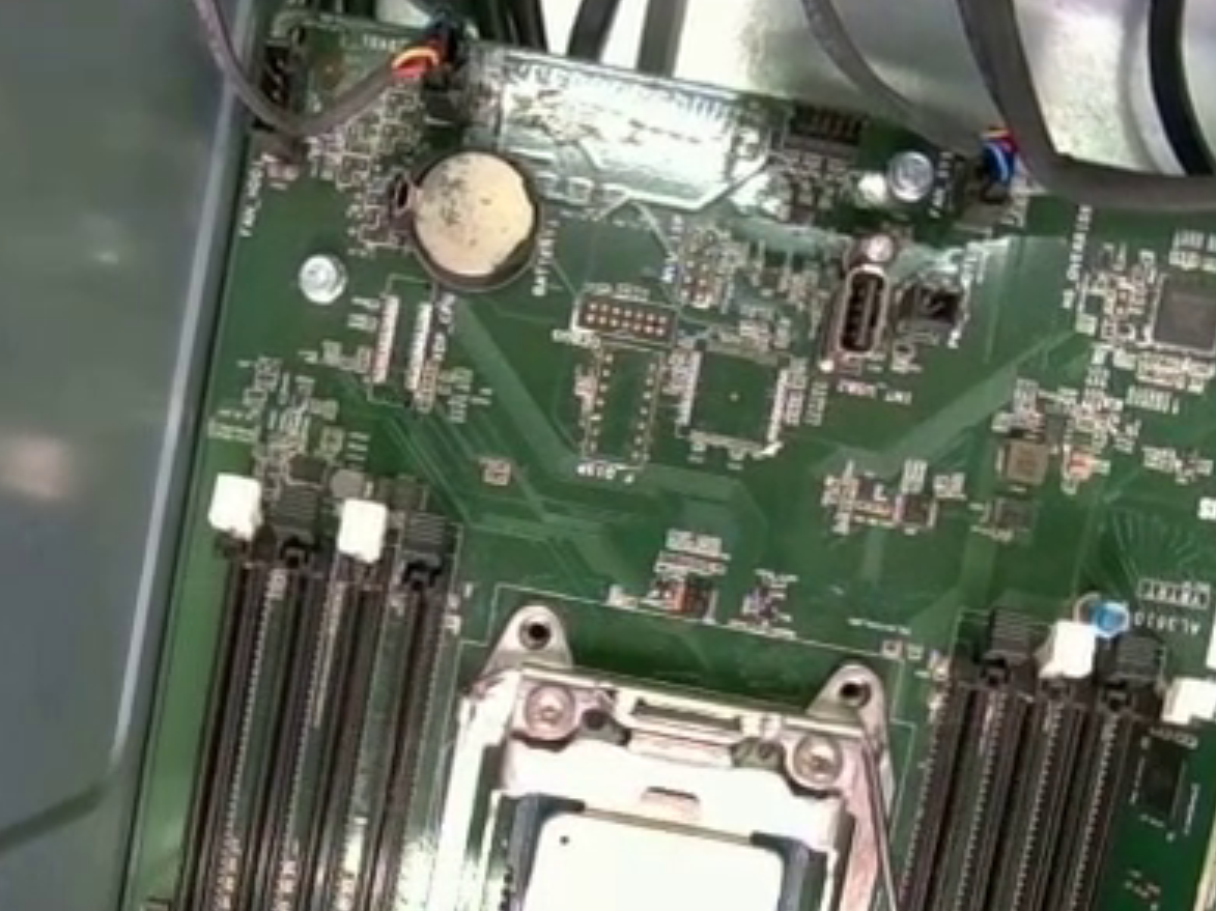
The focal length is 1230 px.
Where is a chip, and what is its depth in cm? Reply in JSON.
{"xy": [1192, 300], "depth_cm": 20.9}
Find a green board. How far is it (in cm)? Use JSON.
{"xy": [744, 514], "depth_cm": 21.1}
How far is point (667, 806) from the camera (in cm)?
20.8
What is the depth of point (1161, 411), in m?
0.21
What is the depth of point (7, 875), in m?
0.17
